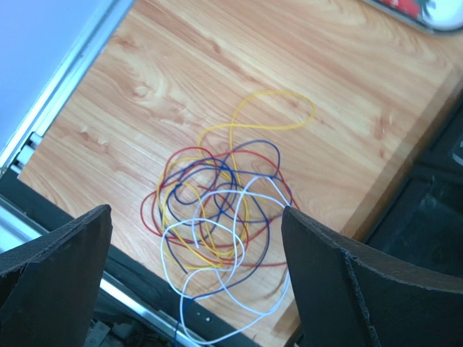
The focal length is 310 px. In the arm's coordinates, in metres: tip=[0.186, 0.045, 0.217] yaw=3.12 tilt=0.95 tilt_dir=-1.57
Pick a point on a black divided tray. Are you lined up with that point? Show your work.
Black divided tray: at (437, 229)
Where the gripper would land if it went straight down: (203, 206)
Offset right in the picture ≈ 0.258 m
Offset up in the picture ≈ -0.022 m
Picture right, in the arm's axes = (cos(yaw), sin(yaw)) = (cos(3.12), sin(3.12)) = (-1.000, 0.022)
Picture up, in the arm's axes = (-sin(yaw), cos(yaw)) = (-0.022, -1.000)
Move = offset right × picture right + offset up × picture up = 0.258 × (-1.000, 0.022) + (-0.022) × (-0.022, -1.000) = (-0.258, 0.028) m
Goal = tip + move = (0.186, 0.045) + (-0.258, 0.028) = (-0.072, 0.073) m
Distance to move = √((-0.258)² + 0.028²) = 0.260 m
Lined up (within 0.02 m)? 0.260 ≥ 0.02, so no
